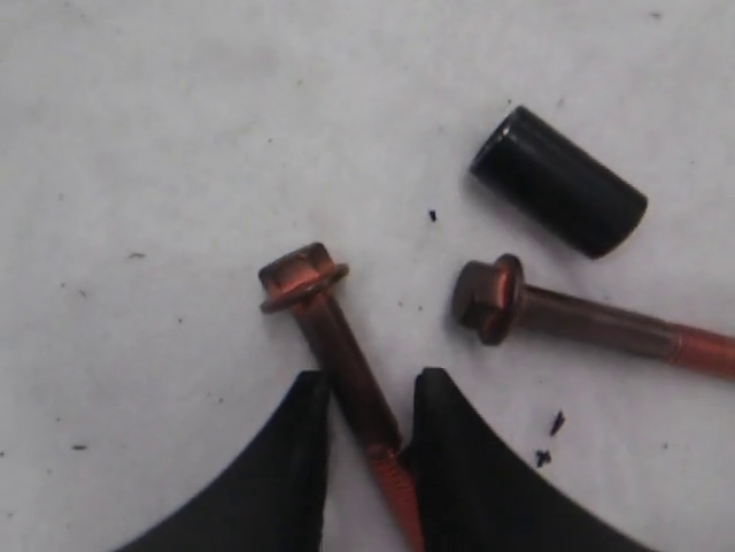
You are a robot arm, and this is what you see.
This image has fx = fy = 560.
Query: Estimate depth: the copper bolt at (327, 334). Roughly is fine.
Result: 113 mm.
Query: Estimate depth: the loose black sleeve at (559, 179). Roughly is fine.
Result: 112 mm.
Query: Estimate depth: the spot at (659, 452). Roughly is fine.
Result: 129 mm.
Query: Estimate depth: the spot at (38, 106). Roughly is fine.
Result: 121 mm.
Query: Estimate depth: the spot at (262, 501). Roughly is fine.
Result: 73 mm.
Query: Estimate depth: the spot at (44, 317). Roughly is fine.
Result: 124 mm.
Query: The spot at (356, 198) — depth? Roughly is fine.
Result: 124 mm.
